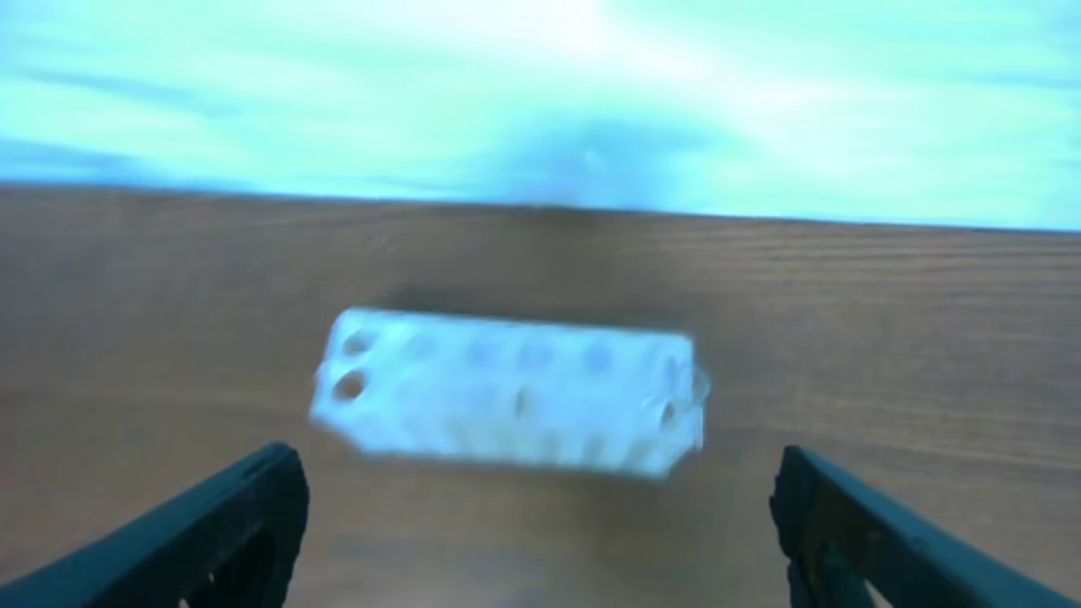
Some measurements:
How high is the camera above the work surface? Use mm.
337
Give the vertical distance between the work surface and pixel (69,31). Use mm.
140
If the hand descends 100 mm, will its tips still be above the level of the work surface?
Yes.
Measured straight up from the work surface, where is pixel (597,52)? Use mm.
135
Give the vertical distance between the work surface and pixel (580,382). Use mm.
91
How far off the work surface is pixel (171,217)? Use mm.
0
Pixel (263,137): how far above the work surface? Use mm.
62
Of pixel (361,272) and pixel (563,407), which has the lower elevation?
pixel (361,272)
